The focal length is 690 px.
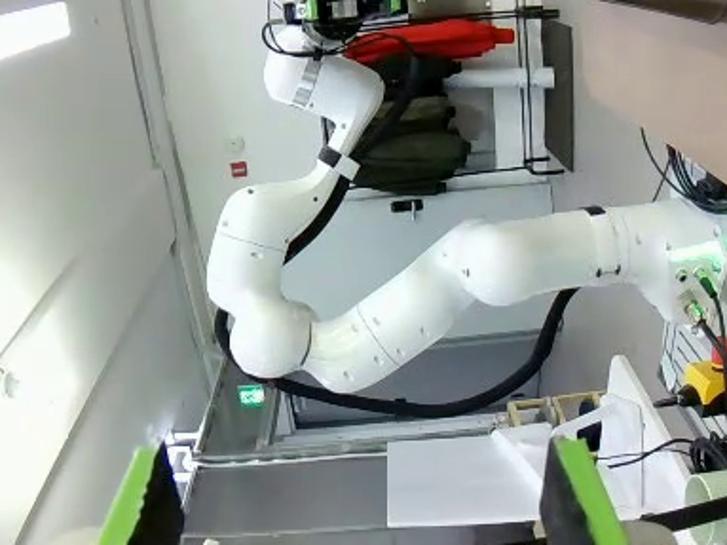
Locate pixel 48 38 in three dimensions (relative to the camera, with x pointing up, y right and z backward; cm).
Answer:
(101.3, -136.3, -265.5)

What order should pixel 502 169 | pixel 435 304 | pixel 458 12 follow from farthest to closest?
pixel 502 169 > pixel 458 12 > pixel 435 304

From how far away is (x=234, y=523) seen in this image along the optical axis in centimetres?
338.2

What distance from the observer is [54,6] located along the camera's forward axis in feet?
8.876

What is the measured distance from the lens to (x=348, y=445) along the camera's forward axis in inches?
174.98

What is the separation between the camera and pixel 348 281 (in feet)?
15.314

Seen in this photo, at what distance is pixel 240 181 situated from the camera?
434.2 centimetres

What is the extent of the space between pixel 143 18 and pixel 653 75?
363.1 cm

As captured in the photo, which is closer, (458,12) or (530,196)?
(458,12)

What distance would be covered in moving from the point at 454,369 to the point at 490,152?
1466mm

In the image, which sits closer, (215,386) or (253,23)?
(253,23)

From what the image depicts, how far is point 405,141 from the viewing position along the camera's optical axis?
4.022 metres

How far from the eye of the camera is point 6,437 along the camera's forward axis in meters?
2.104

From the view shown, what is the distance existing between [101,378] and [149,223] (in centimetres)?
113.2

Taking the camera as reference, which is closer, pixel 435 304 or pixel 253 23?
pixel 435 304

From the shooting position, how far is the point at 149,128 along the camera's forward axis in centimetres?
388.9

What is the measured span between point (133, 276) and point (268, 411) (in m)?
1.729

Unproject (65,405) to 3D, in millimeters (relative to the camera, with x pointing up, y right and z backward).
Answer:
(-539, -1202, -2572)

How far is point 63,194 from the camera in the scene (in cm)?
275.4

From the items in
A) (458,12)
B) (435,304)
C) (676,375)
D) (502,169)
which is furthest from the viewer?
(502,169)

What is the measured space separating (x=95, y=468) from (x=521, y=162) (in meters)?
3.107

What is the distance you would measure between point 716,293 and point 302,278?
3.903 m

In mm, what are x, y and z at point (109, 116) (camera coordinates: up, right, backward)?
(797, -1299, -3300)
